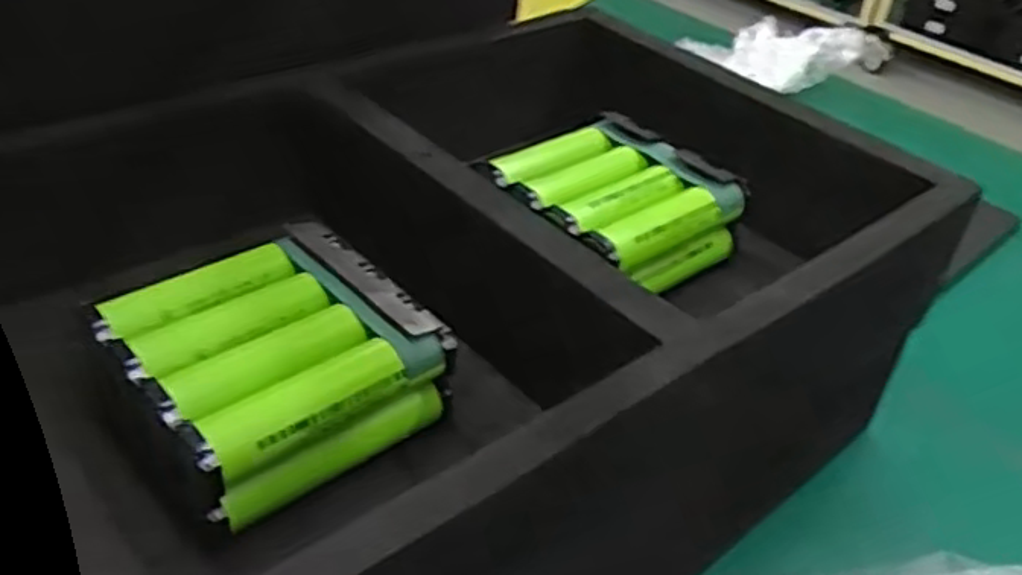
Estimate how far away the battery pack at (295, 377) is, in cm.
48.5
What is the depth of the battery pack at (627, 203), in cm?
63.8
